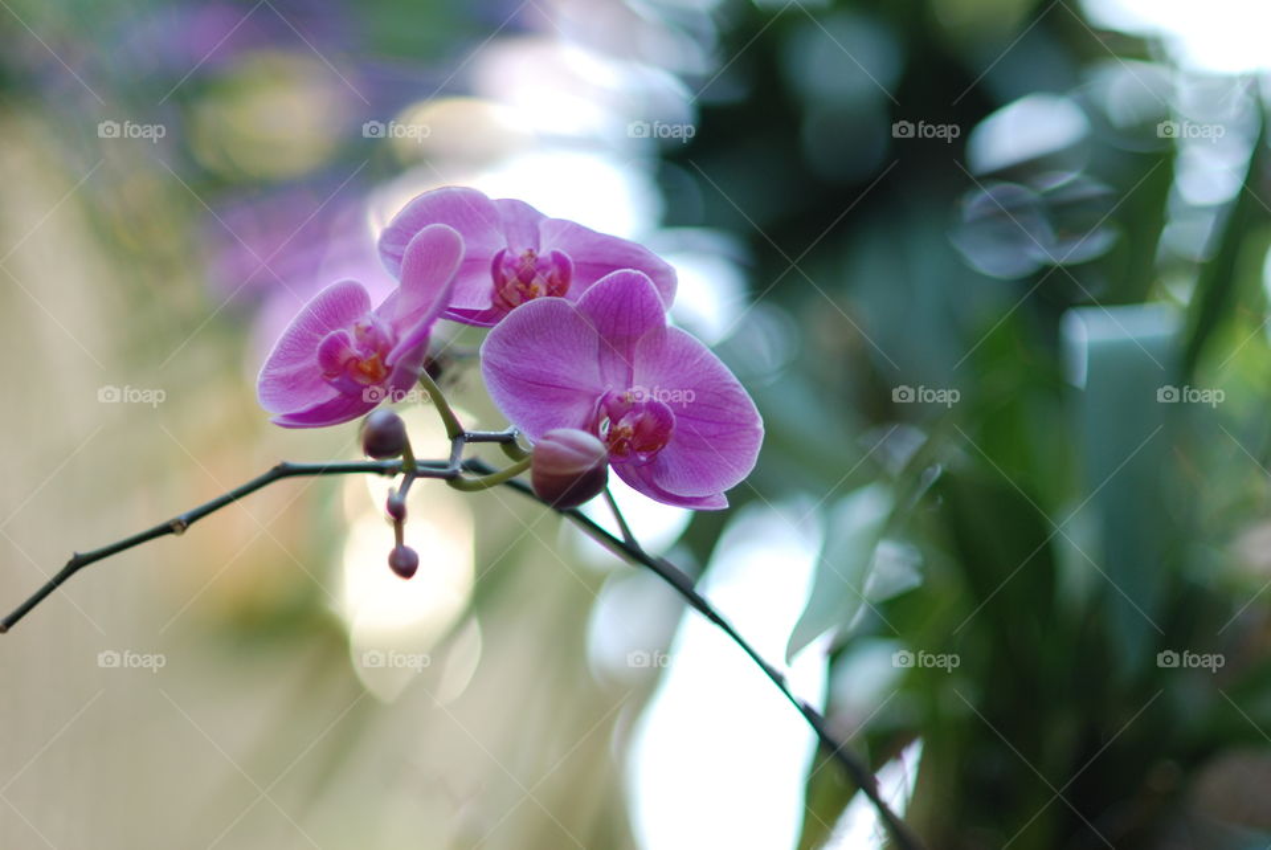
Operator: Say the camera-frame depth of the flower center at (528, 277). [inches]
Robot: 14.2
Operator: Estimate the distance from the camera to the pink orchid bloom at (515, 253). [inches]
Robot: 14.2
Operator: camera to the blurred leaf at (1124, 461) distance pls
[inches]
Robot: 23.3
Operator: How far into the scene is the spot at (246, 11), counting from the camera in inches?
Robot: 32.2
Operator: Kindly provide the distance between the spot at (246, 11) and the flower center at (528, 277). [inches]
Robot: 21.0
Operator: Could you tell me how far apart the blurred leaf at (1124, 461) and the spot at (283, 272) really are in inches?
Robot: 17.4
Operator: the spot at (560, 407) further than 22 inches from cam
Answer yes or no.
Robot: No.
